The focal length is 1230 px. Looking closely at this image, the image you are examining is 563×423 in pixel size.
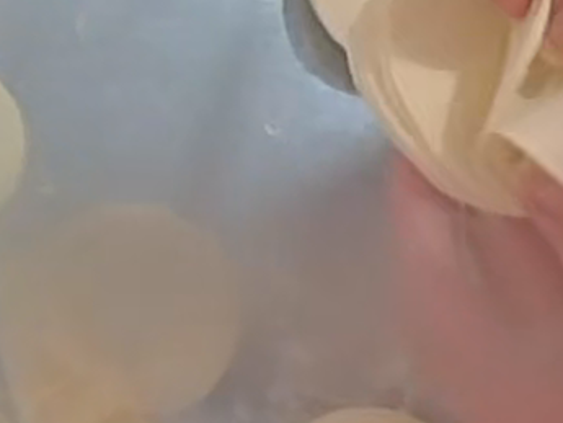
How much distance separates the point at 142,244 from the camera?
567 millimetres

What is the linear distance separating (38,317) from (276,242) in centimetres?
11.5

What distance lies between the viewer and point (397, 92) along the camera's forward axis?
0.963 ft

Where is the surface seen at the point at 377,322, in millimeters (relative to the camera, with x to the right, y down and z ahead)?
(44, 51, 567)

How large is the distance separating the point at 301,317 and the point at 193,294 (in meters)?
0.05

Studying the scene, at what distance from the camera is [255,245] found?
1.867 ft

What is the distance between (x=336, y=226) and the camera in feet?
1.87

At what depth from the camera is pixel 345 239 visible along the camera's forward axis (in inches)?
22.44

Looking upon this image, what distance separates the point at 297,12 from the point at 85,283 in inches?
6.51

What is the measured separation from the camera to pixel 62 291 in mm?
562

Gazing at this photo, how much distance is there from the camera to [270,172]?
22.64 inches

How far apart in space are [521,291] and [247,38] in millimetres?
323

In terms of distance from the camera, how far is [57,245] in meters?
0.56

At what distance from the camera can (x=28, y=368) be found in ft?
1.82

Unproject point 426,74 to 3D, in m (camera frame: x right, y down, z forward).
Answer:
(0.034, -0.032, 0.292)

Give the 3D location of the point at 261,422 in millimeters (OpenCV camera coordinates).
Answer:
(-9, 96, 560)

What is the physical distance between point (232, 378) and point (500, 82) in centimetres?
30.6

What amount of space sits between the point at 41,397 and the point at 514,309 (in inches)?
12.27
